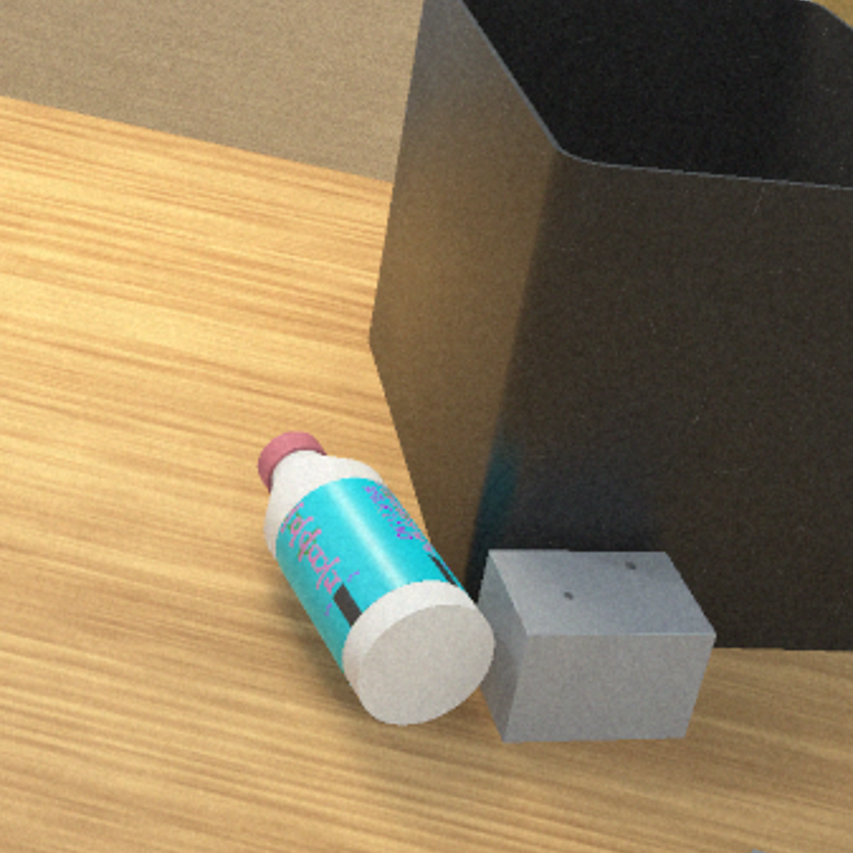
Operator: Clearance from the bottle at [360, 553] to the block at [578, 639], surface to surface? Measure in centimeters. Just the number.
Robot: 0.5
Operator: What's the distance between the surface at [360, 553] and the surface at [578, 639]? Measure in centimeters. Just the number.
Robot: 8.8
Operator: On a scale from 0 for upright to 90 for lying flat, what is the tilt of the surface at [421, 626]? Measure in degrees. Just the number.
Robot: 1
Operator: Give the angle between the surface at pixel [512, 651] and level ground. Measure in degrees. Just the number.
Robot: 89
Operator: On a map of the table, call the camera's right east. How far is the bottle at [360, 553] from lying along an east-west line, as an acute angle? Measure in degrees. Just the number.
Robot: 66
